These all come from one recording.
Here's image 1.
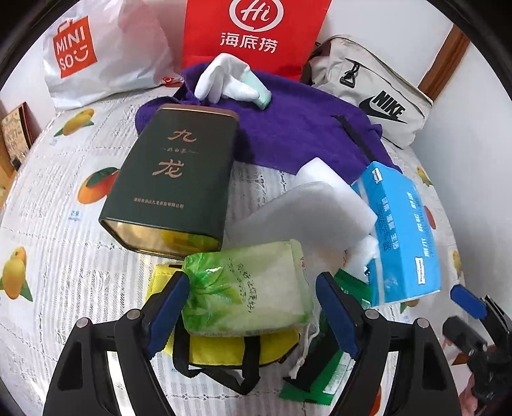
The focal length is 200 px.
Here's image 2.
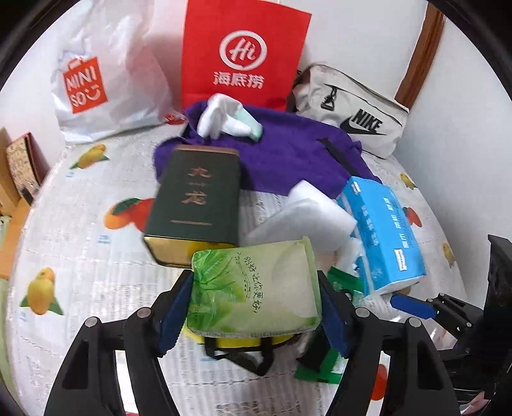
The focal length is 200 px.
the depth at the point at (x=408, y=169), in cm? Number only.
54.5

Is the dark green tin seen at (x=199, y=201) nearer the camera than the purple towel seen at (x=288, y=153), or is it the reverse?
dark green tin

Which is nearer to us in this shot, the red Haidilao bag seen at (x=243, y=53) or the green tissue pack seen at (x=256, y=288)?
green tissue pack

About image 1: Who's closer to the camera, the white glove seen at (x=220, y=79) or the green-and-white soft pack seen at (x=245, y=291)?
green-and-white soft pack

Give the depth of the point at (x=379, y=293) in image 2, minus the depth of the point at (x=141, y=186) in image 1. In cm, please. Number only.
9.6

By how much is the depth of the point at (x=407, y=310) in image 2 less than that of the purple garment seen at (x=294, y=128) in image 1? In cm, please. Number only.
11.2

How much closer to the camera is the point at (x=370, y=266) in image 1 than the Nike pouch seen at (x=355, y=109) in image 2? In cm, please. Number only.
17.9

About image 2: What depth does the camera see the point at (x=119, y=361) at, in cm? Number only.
11.6

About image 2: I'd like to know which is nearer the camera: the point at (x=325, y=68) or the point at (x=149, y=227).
point at (x=149, y=227)

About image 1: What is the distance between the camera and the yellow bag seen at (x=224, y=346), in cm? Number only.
11.0

